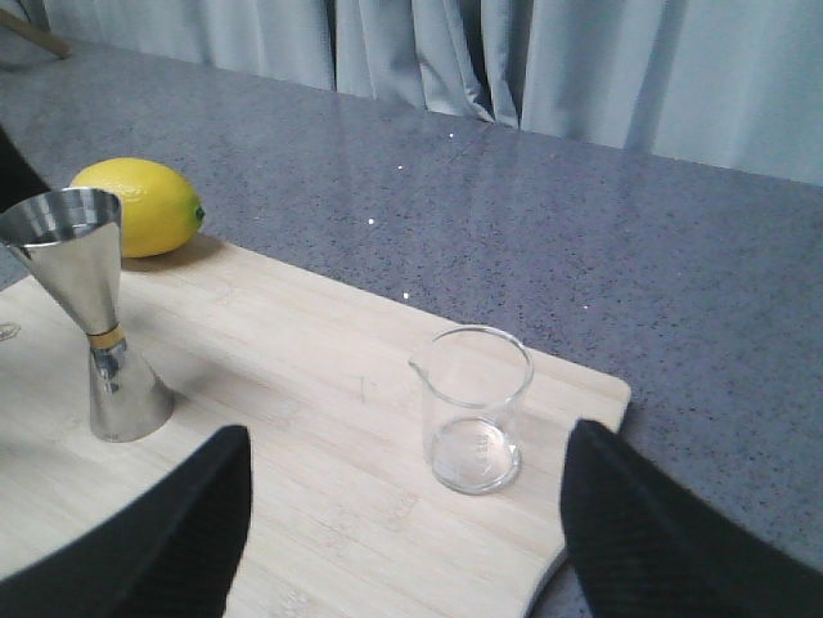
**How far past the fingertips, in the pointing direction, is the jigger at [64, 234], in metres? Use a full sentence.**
Measured along the approach axis, the fingertips are short of the jigger at [64, 234] by 0.162 metres.

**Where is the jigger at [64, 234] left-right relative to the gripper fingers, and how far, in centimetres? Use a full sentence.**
With respect to the gripper tips, the lateral displacement of the jigger at [64, 234] is 14.6 centimetres to the left.

